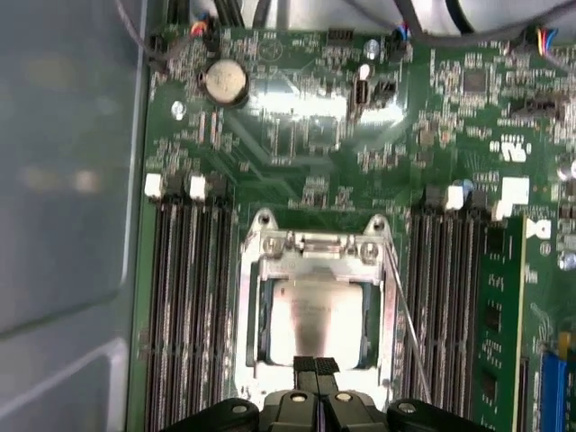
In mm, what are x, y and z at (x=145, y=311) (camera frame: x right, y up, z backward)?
(-70, -45, -175)

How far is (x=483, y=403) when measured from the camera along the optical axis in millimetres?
158

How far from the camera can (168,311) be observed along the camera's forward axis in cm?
17.4

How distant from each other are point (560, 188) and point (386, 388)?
0.130 metres

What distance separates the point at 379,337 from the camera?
0.563ft

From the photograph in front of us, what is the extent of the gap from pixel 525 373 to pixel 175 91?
215 millimetres

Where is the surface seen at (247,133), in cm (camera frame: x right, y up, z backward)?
(-2.0, 4.3, -17.7)

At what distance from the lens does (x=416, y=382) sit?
17.1 centimetres

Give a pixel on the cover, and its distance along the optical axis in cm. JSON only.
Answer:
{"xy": [315, 256], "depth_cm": 16.9}

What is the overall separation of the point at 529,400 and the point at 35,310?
0.215 metres

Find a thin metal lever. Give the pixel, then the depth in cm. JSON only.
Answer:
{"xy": [409, 319], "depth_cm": 17.1}

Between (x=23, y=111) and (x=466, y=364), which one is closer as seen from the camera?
(x=23, y=111)

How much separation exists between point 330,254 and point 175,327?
0.276 ft

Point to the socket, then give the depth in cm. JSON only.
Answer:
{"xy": [256, 336], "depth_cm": 17.1}

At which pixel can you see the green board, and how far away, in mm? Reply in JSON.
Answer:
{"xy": [306, 135], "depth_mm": 177}

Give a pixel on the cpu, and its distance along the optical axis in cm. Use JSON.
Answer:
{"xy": [315, 327], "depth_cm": 16.6}

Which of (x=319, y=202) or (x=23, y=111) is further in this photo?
(x=319, y=202)

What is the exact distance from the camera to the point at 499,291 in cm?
15.2

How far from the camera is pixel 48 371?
121 millimetres

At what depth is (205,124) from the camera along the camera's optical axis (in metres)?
0.178

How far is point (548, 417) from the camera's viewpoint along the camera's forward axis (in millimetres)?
166
